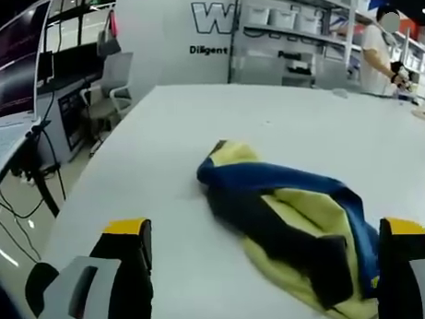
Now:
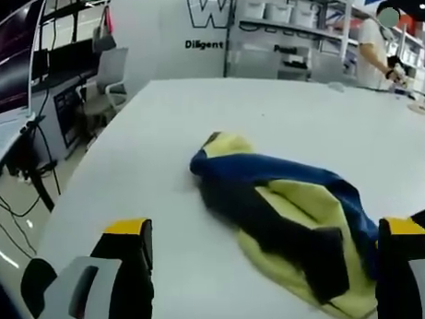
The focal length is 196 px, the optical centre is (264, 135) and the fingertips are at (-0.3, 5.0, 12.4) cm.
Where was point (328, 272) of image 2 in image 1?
[333, 278]
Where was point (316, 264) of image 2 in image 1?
[321, 271]
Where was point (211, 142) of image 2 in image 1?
[217, 150]
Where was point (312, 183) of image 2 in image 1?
[317, 191]
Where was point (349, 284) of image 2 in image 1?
[353, 290]
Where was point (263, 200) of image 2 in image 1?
[269, 208]
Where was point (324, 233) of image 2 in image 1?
[329, 241]
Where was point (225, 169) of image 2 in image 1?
[231, 177]
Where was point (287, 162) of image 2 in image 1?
[292, 171]
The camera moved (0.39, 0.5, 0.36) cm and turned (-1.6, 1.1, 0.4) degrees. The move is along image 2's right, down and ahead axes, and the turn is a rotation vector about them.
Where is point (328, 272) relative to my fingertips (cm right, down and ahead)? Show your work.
Same point in image 1: (333, 278)
Lens distortion: too large to triangulate
Depth by eye: about 15.7 cm
Right of the camera: about 6.5 cm
Down from the camera: about 14.0 cm
Offset = (right, down, depth) - fingertips = (6.5, 14.0, 15.7) - (-0.3, 5.0, 12.4) = (6.8, 9.0, 3.3) cm
Is that point where the fingertips would close? no
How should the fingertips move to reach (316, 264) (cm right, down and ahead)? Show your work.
Same point in image 1: (321, 271)
Lens distortion: too large to triangulate
Depth by eye: about 16.5 cm
Right of the camera: about 5.4 cm
Down from the camera: about 13.3 cm
Offset = (right, down, depth) - fingertips = (5.4, 13.3, 16.5) - (-0.3, 5.0, 12.4) = (5.7, 8.3, 4.1) cm
Is that point where the fingertips would close? no
